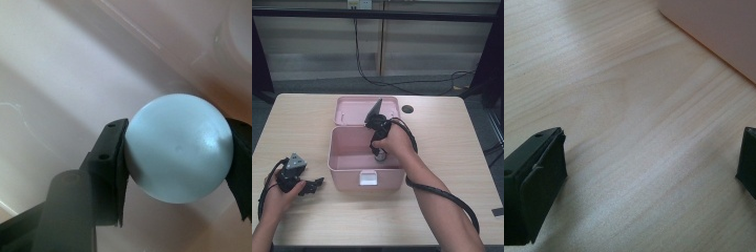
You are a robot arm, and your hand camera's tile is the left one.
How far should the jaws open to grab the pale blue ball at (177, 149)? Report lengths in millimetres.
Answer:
40
